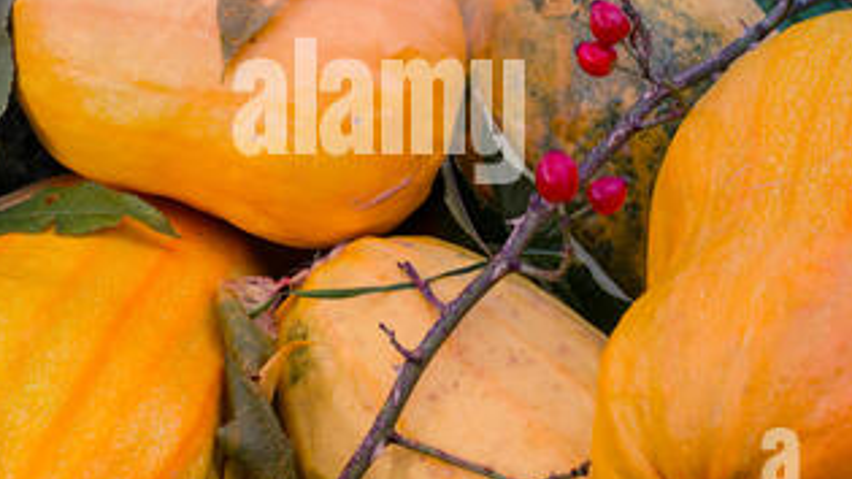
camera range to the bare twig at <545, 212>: 53.1 cm
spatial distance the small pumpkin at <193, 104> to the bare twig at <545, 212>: 13.8 cm
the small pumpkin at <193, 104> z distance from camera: 59.5 cm
